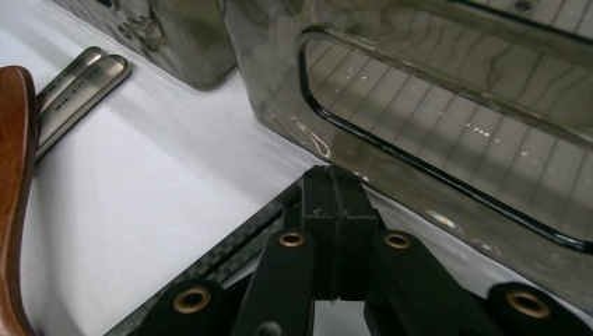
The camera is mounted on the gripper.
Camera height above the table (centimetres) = 10.7
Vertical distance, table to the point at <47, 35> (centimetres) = 0.0
